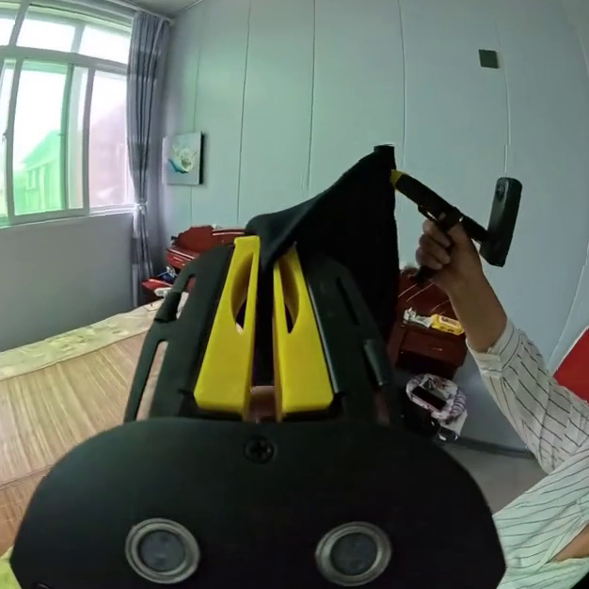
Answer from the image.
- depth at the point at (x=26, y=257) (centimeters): 201.9
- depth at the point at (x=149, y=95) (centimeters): 260.8
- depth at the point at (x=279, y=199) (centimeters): 257.8
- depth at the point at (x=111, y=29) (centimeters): 167.9
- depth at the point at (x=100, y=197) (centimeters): 274.3
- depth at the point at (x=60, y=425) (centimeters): 111.3
